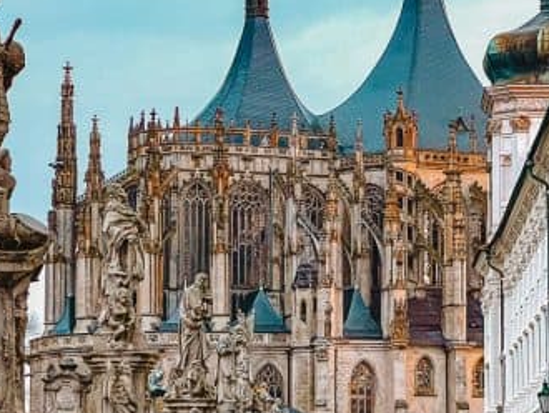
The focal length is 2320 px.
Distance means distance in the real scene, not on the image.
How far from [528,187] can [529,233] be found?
3.70m

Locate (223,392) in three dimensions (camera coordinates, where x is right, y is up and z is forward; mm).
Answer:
(-1066, -3896, 48745)

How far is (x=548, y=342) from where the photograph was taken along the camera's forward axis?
208 feet

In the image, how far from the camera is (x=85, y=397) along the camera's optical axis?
27.3 m

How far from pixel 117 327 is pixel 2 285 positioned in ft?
35.9

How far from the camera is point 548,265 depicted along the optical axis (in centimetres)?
6278

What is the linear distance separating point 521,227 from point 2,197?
6033cm

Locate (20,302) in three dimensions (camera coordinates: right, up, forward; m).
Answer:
(-1.86, -0.70, 17.00)

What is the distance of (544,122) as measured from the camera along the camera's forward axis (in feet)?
198

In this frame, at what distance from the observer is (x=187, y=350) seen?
38.7 meters

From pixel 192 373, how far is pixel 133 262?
1162 cm

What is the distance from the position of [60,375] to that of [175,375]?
15.3m

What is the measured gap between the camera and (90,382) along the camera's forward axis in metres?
27.4

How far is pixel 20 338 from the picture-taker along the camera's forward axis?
1710 cm

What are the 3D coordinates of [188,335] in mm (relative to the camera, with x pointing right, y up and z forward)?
(-1429, -2150, 38692)

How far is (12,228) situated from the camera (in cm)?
1657

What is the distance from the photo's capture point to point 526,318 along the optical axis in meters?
73.6
